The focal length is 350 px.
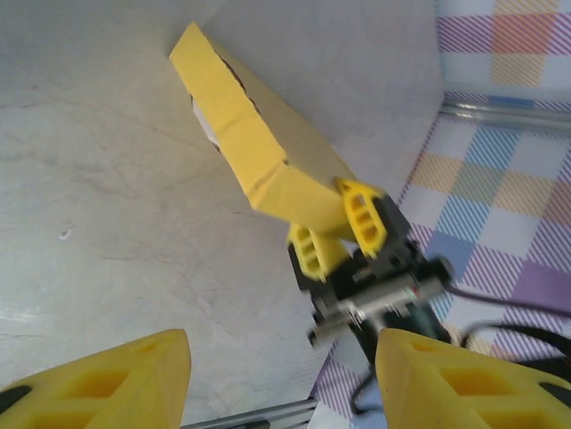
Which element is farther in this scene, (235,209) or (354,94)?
(354,94)

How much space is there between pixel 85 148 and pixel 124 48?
6.7 cm

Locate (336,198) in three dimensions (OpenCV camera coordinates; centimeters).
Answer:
(3.7, -1.1, 23.3)

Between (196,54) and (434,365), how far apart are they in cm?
22.3

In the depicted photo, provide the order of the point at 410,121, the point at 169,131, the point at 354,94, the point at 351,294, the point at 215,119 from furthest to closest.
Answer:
the point at 410,121
the point at 354,94
the point at 169,131
the point at 351,294
the point at 215,119

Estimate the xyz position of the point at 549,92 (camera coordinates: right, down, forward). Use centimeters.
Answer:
(52.7, -24.1, 68.0)

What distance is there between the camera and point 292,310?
51.5 centimetres

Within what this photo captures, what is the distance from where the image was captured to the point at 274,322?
1.584 feet

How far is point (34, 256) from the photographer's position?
213mm

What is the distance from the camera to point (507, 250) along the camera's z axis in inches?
27.34

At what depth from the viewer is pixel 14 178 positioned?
193 mm

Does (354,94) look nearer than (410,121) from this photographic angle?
Yes

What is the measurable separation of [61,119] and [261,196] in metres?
0.13

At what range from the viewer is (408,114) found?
0.64 metres

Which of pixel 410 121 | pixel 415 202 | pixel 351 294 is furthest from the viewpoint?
pixel 415 202

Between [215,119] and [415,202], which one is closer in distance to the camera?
[215,119]

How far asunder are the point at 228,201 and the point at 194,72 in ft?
0.45

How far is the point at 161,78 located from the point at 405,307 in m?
0.22

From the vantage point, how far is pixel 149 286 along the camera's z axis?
0.29m

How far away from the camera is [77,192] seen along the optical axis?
222 mm

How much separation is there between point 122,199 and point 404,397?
0.23 metres

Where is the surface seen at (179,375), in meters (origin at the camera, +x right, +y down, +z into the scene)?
(-0.025, 0.039, 0.085)

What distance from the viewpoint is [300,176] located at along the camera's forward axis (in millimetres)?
188
